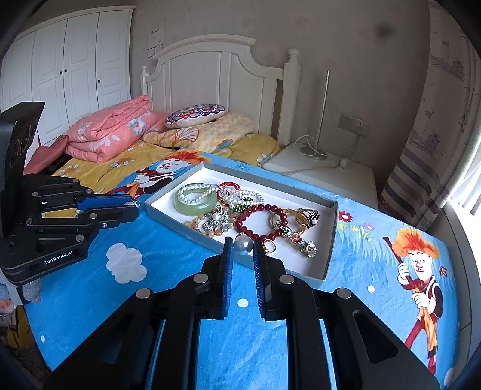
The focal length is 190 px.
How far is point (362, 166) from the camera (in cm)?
85.2
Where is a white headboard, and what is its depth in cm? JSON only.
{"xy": [219, 77], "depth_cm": 103.4}
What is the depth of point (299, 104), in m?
0.92
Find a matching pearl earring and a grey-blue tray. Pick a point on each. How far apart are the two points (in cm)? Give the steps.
Matching pearl earring: pixel (243, 244), depth ≈ 12.1 cm
Grey-blue tray: pixel (329, 239), depth ≈ 25.0 cm
Offset in the image plane ≈ 13.3 cm
Depth offset = 25.0 - 12.1 = 12.9 cm
Straight-line distance = √(offset in the image plane² + depth offset²) = √(13.3² + 12.9²) = 18.5 cm
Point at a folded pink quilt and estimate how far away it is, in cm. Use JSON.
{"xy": [111, 129], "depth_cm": 80.9}
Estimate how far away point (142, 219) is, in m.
0.29
